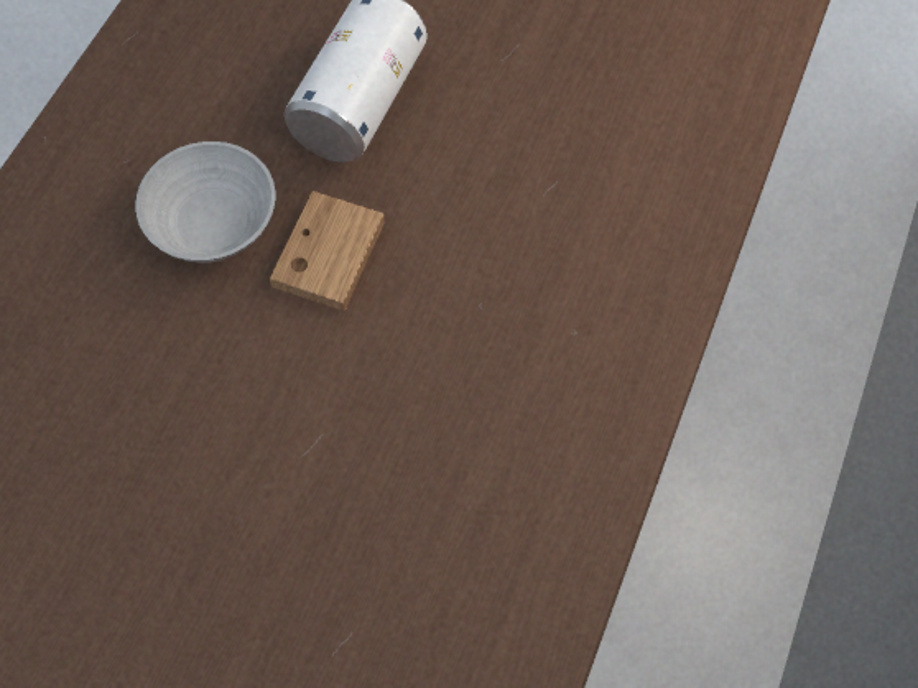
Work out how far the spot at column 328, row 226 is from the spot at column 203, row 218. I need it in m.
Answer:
0.095
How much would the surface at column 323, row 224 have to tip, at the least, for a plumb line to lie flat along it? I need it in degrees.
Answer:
90
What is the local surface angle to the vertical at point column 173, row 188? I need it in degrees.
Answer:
41
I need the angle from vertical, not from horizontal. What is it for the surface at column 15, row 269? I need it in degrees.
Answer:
90
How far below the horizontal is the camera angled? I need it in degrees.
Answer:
65
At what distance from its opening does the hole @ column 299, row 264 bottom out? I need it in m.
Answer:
0.008
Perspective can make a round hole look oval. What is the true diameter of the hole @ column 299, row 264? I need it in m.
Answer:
0.012
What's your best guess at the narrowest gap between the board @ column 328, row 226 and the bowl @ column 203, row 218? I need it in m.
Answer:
0.019
